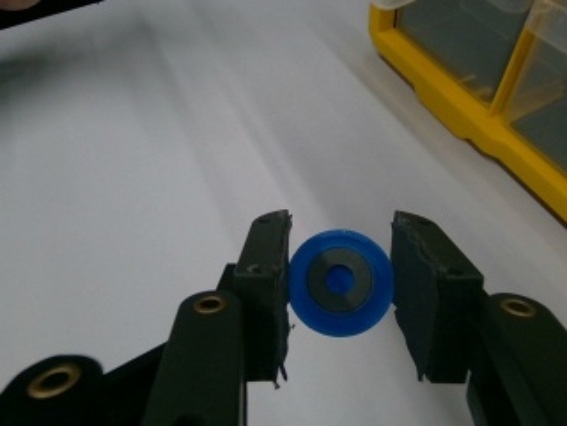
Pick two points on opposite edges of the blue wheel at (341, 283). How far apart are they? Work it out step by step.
True size ≈ 2.4 cm
Edge pixels: (341, 229), (341, 336)
Apparent size = 336 - 229 = 107 px
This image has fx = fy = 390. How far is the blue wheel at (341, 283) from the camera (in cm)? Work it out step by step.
Distance = focal length * true size / apparent size = 390 * 2.4 / 107 = 8.7 cm
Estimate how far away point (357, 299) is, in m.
0.09
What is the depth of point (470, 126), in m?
0.26
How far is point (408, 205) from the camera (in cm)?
24.6
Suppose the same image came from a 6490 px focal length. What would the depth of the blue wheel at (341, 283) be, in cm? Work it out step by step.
Distance = focal length * true size / apparent size = 6490 * 2.4 / 107 = 145.6 cm
